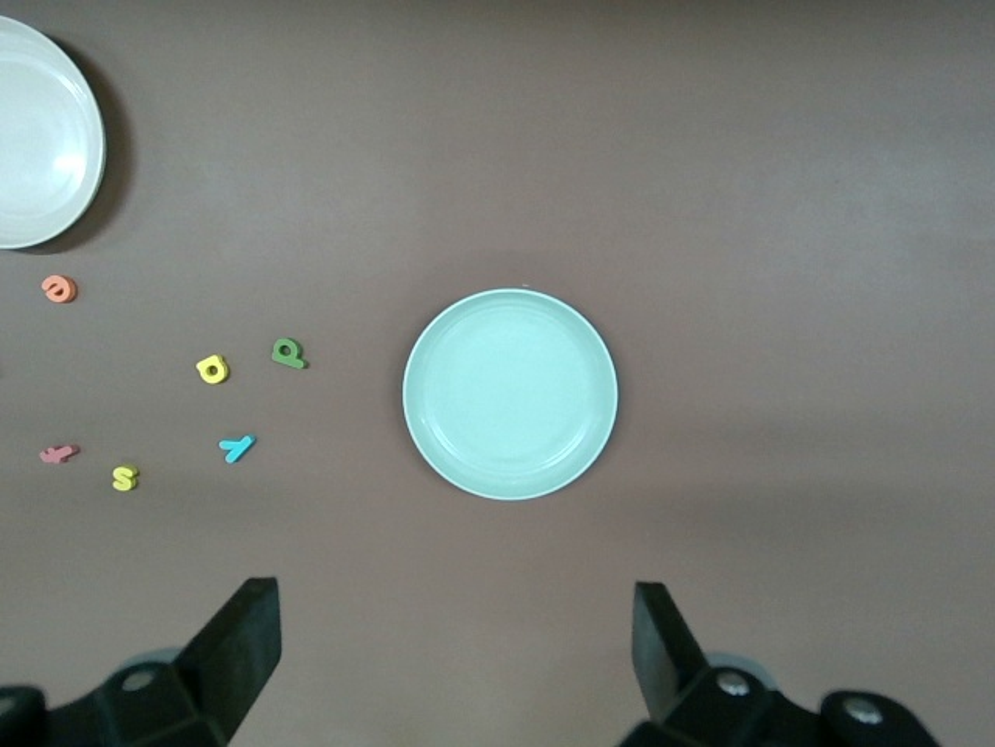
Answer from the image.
the blue plate - width:
0.20 metres
viewer distance to the blue plate:
0.57 metres
